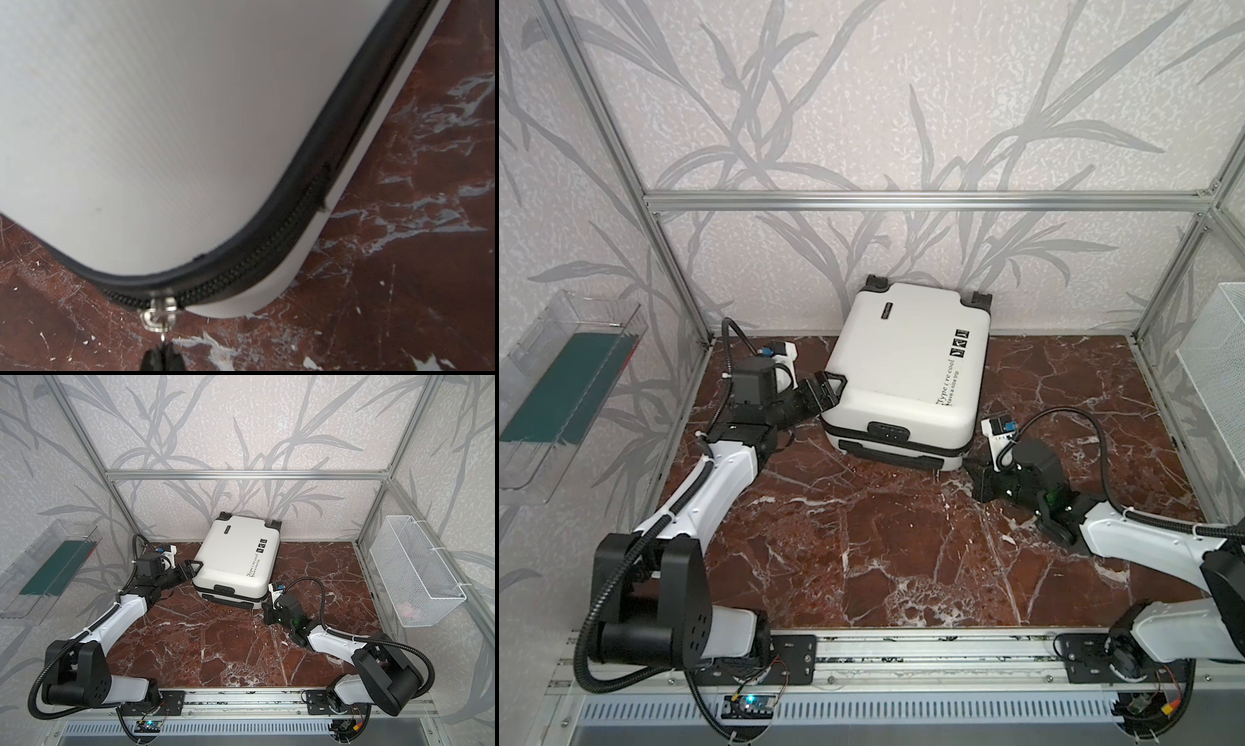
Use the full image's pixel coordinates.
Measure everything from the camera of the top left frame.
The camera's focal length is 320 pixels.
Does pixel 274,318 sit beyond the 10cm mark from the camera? yes
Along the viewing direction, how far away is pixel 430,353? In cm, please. 18cm
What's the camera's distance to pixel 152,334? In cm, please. 19cm
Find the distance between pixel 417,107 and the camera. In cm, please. 24cm
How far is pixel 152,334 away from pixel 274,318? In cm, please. 7cm
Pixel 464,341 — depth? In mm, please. 180mm
